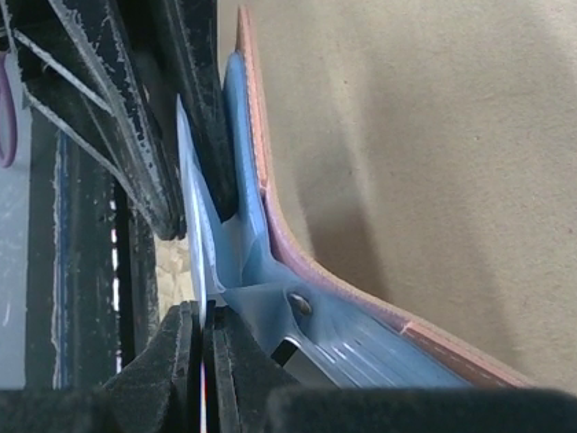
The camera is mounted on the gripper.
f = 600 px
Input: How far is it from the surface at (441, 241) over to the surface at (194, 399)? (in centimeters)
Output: Roughly 14.7 cm
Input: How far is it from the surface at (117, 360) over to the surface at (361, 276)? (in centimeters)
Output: Roughly 16.8 cm
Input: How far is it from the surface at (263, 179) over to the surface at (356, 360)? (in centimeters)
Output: Roughly 4.6 cm
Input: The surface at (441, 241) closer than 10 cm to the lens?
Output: No
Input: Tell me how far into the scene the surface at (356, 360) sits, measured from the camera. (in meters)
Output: Roughly 0.135 m
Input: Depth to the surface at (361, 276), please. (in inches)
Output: Roughly 9.2 in
